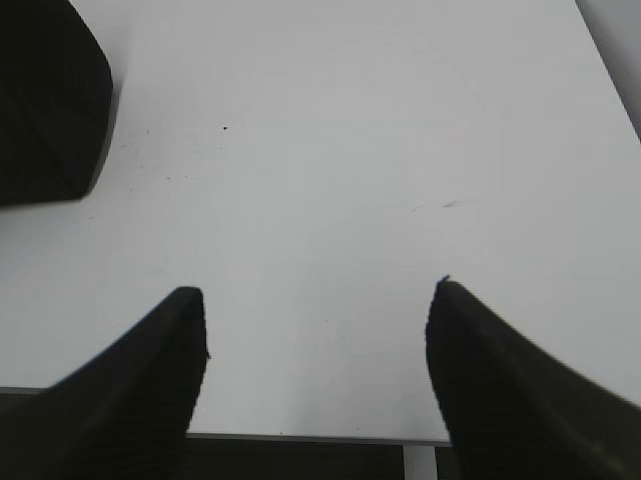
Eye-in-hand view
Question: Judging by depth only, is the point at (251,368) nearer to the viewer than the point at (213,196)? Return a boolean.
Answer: True

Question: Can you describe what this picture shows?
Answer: A mostly bare white surface is seen from above, with part of a black object at the top left and the gripper's two dark fingers at the bottom.

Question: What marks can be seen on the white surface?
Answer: It has a few small dark specks and a faint grey smudge.

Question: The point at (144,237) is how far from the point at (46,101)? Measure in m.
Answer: Looks like 0.124 m.

